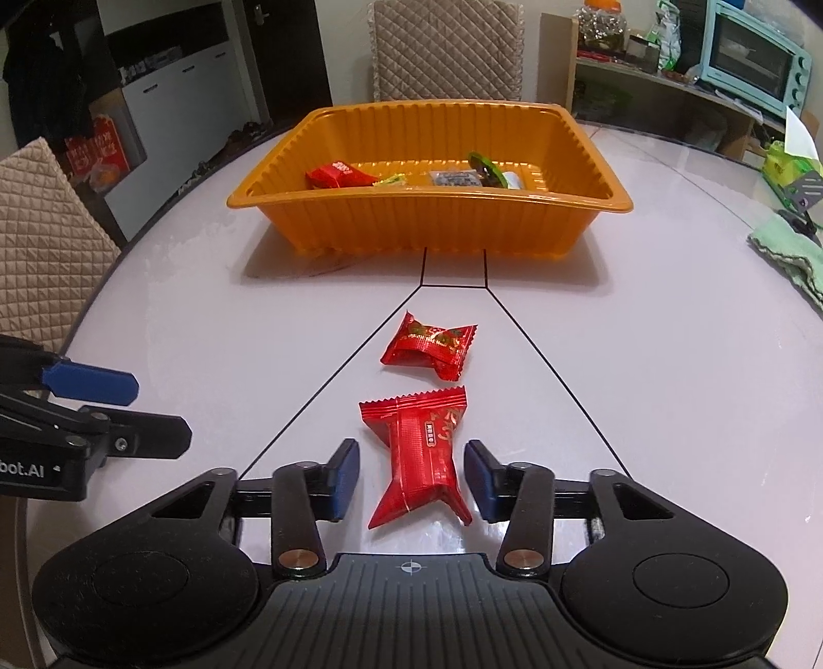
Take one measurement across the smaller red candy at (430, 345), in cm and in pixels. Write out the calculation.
Actual span ~ 4.3 cm
Edge pixels: (394, 336), (466, 355)
Span in the image = sqrt((466 - 394)**2 + (355 - 336)**2) = 74 px
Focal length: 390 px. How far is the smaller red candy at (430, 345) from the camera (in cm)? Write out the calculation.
Depth = focal length * actual span / span in the image = 390 * 4.3 / 74 = 22.7 cm
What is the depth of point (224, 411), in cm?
21.4
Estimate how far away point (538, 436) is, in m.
0.191
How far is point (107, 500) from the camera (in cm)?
17.8
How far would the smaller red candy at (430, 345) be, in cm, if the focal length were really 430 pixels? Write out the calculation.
Depth = focal length * actual span / span in the image = 430 * 4.3 / 74 = 25.0 cm
